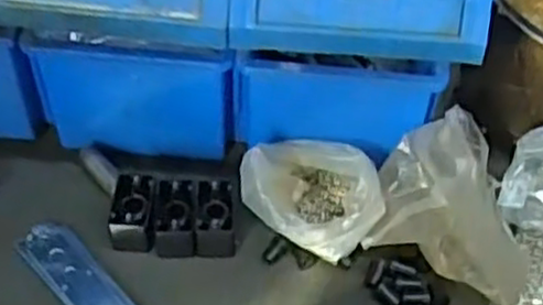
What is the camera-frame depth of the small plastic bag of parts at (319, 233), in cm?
59.4
